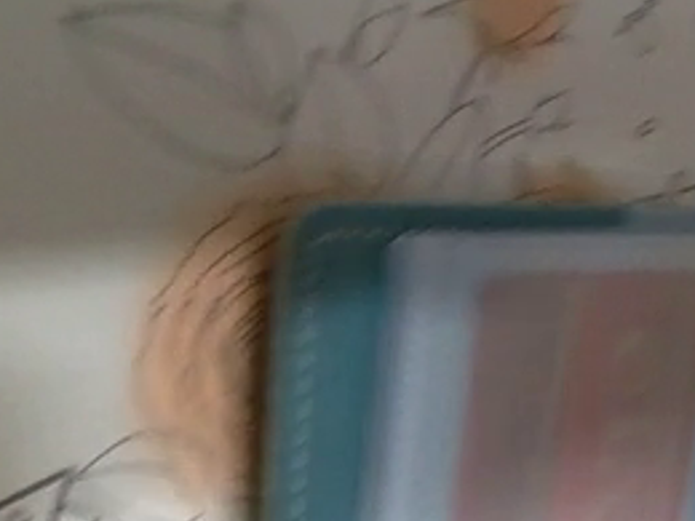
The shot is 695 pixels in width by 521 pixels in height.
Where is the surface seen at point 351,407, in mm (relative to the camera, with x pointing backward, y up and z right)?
(-122, -17, 1)

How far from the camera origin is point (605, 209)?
5.82 inches

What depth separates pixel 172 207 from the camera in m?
0.114

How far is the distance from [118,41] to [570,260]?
0.204ft

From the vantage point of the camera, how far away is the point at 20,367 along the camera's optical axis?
0.108 metres

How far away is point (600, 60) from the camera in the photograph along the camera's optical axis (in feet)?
0.479

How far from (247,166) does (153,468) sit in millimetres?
35

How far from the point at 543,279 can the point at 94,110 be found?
0.192 feet

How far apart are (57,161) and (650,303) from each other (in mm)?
84

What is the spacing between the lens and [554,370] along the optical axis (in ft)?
0.454

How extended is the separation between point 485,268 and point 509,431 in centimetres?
2.3

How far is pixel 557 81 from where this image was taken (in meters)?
0.142

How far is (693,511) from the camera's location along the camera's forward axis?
16.4cm

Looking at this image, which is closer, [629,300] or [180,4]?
[180,4]

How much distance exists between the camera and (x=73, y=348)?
110 mm

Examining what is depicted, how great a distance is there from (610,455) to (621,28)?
0.061 m

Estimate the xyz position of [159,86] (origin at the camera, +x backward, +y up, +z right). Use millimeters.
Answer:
(-111, 17, -19)

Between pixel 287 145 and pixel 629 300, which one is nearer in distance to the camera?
pixel 287 145

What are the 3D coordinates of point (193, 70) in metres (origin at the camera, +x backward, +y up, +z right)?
(-0.113, 0.019, -0.015)

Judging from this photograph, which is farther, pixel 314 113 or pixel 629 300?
pixel 629 300

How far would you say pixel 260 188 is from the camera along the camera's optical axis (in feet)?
0.391
